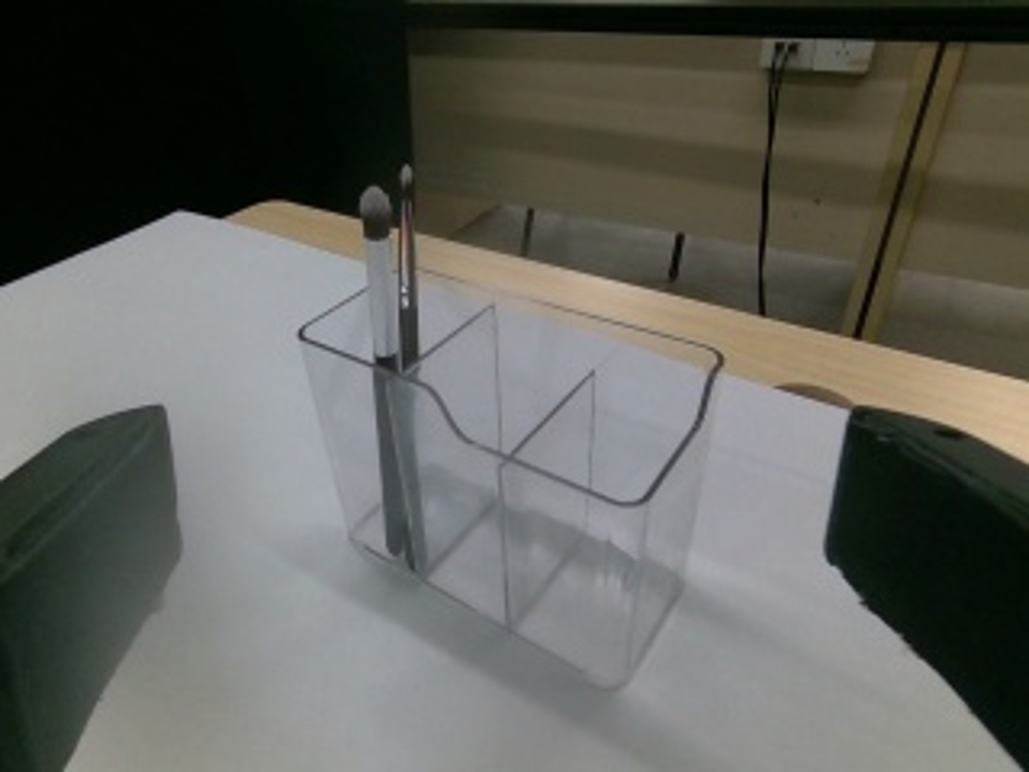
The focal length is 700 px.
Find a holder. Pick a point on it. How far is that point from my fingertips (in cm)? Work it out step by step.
Where the fingertips would meet: at (494, 424), depth ≈ 11.2 cm
Holder: at (522, 496), depth ≈ 20.4 cm
Forward = object depth − fingertip depth = 20.4 − 11.2 = 9.2 cm
Right of the fingertips ≈ 1.5 cm
Down from the fingertips ≈ 2.6 cm
Straight-line distance = √(forward² + right² + down²) = √(9.2² + 1.5² + 2.6²) = 9.7 cm
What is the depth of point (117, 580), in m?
0.076
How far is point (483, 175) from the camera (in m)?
1.689
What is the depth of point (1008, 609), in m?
0.068
